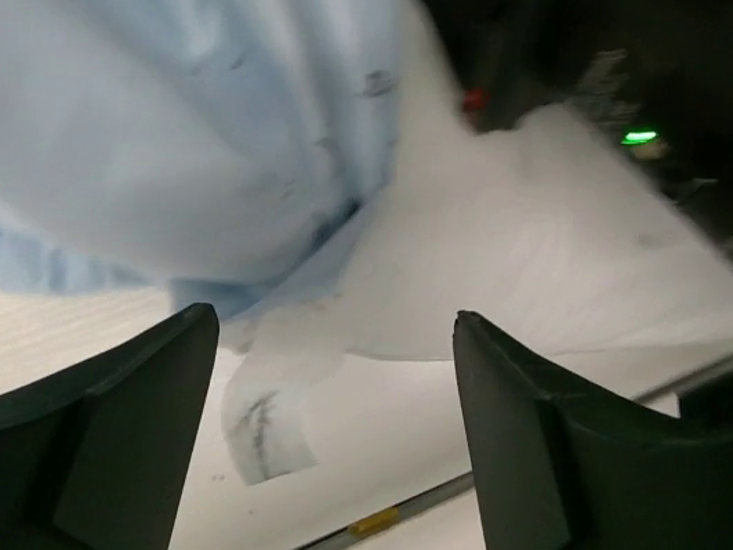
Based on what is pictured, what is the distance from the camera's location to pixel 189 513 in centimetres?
39.8

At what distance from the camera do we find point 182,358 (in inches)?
4.85

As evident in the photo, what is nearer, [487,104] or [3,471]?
[3,471]

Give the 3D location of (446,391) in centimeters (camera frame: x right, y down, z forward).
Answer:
(6.5, 9.5, 44.9)

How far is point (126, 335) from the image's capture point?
35.7 centimetres

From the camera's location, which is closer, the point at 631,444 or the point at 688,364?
the point at 631,444

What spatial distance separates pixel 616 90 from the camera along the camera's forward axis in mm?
154

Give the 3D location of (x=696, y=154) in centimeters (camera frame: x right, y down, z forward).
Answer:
(8.8, -3.2, 14.4)

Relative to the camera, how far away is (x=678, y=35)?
5.41 inches

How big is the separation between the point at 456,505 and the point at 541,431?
428mm

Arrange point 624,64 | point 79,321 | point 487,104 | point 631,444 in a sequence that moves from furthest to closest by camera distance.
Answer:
point 79,321 → point 487,104 → point 624,64 → point 631,444

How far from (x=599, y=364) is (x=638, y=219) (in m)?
0.20

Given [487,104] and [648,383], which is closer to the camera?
[487,104]

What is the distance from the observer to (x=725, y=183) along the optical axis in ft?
0.46

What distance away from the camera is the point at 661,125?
14.8 centimetres

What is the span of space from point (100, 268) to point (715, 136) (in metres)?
0.33

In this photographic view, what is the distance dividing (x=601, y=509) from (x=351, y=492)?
0.40 meters

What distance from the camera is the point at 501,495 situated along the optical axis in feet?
0.35

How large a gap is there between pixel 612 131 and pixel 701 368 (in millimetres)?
473

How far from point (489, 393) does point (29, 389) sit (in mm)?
84

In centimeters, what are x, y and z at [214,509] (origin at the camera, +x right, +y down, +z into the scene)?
(-11.3, 17.4, 40.3)

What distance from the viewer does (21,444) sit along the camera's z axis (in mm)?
64

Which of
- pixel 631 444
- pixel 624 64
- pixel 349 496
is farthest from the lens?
pixel 349 496
